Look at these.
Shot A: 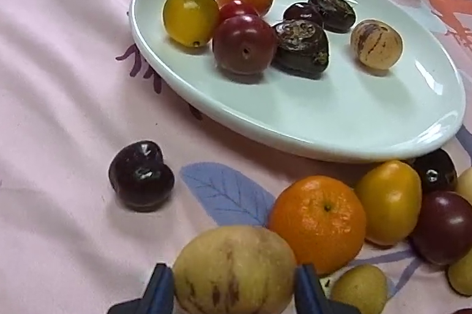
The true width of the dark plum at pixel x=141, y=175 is twenty-eight millimetres.
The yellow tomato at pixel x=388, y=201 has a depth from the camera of one hundred sixty-eight millimetres.
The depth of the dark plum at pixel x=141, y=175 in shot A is one hundred sixty-eight millimetres.
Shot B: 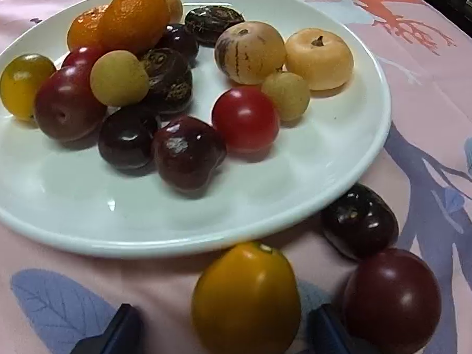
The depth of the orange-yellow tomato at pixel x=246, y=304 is ninety-two millimetres.
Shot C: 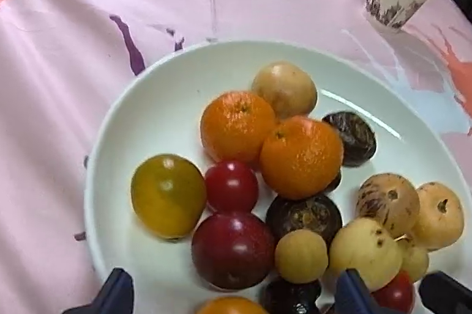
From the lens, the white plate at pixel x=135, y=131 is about two hundred ten millimetres away.
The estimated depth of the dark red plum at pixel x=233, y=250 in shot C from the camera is one hundred sixty-nine millimetres.
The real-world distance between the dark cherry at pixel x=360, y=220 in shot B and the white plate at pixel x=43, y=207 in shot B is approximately one hundred thirty-six millimetres.
